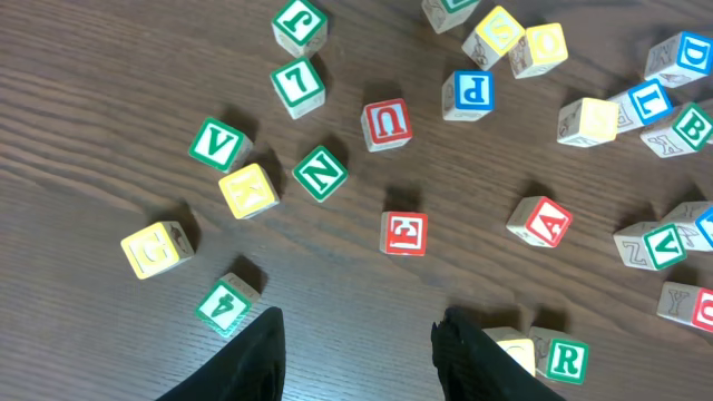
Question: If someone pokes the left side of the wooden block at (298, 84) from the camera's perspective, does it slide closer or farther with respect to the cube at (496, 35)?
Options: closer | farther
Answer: closer

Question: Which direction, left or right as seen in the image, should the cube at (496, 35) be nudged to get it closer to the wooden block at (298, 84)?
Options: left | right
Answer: left

